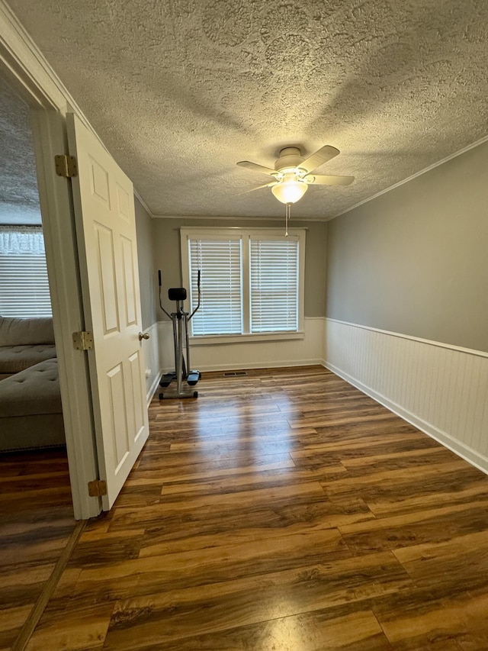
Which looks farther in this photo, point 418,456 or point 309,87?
point 418,456

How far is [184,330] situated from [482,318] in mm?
3188

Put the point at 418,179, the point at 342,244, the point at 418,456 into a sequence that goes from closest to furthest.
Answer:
the point at 418,456 → the point at 418,179 → the point at 342,244

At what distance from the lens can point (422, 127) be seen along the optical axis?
5.76 feet

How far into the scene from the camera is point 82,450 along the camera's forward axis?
4.81 ft

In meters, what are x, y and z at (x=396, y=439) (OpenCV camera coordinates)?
(1.36, 1.02, 2.30)

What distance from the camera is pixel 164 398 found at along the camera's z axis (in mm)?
3180

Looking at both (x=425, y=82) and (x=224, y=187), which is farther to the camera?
(x=224, y=187)

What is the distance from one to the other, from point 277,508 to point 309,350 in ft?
10.1

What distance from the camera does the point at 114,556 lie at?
1.31 m

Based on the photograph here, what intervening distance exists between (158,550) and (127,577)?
0.16 m

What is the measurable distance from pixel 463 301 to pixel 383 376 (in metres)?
1.22

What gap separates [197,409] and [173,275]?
207cm

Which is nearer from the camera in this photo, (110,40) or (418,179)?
(110,40)

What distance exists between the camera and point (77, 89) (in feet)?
4.53

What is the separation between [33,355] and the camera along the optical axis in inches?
125

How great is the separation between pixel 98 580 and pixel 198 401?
1.95 meters

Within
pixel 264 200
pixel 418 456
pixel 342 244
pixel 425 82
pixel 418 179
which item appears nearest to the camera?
pixel 425 82

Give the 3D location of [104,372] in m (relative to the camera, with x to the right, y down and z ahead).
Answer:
(-0.82, 0.28, 1.51)

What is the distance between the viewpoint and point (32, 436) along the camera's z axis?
82.4 inches

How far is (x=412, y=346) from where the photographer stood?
101 inches

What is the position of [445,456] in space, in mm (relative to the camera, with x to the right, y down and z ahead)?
(1633, 1062, 2082)

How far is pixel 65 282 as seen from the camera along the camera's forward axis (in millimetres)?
1324
